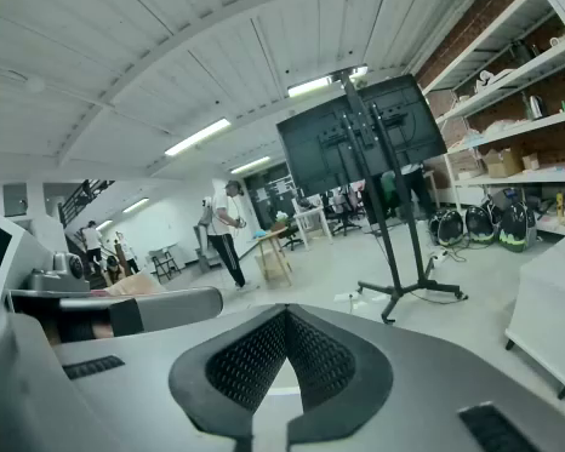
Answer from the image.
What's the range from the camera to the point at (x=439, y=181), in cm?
283.8 centimeters
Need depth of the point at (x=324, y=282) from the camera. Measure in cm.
212.1 centimeters
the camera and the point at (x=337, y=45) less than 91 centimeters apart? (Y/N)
N
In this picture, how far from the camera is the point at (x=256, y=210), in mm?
5055 millimeters
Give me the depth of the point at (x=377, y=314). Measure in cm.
124.2 centimeters
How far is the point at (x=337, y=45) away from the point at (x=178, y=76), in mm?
2132 millimeters
